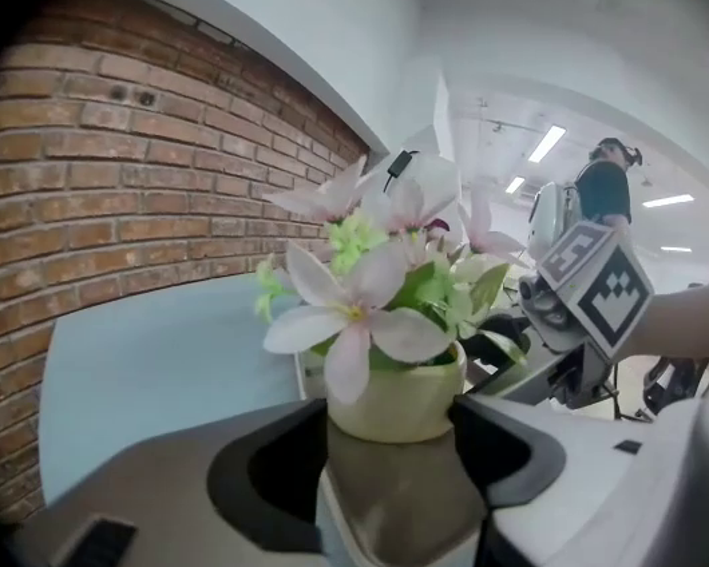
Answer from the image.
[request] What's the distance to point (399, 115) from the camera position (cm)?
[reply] 92.7
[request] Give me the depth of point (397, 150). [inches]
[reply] 39.1
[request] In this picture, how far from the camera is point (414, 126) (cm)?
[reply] 91.7
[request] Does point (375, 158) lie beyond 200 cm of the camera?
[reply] No.
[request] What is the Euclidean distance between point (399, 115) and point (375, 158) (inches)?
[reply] 10.9
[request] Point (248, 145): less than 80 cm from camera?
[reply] Yes.
